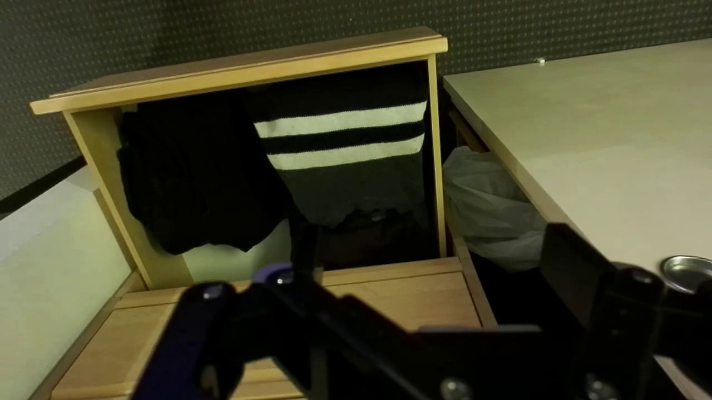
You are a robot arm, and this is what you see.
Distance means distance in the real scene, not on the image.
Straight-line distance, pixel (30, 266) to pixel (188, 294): 63 cm.
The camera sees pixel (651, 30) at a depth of 124 cm.
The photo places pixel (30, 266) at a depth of 58 cm.
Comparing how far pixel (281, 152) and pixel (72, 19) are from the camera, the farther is pixel (72, 19).
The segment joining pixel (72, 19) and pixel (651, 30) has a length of 174 cm.
